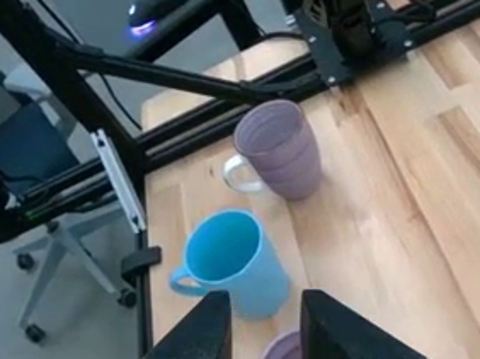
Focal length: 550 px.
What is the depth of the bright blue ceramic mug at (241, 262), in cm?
58.6
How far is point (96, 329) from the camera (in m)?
1.87
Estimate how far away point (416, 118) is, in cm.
67.2
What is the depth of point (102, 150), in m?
0.78
